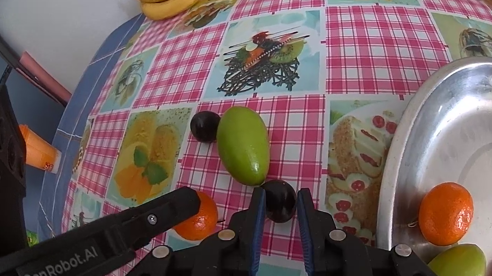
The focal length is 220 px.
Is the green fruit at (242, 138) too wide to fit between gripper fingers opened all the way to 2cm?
Yes

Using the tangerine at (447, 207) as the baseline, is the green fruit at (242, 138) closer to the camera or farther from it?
Farther

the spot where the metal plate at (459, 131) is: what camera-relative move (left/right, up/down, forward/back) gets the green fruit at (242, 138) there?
15.8cm right; 0.6cm up; 1.7cm back

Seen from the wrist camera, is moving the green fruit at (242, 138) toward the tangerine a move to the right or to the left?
Right

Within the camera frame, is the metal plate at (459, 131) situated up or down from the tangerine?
Up

